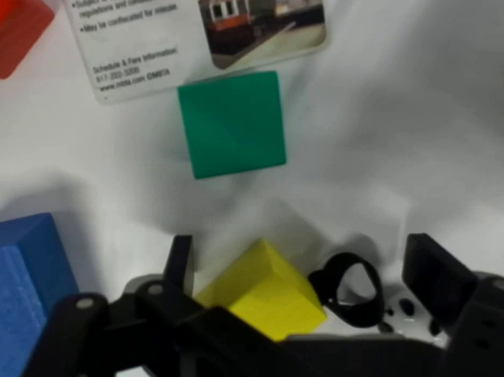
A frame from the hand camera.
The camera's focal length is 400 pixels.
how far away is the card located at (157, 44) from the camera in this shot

Estimated at 13.6 cm.

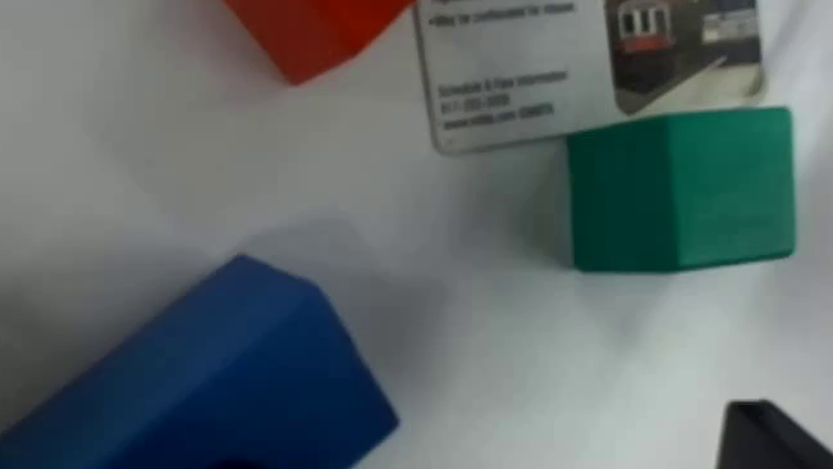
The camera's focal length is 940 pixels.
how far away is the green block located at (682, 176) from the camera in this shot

Estimated at 16.8 cm.

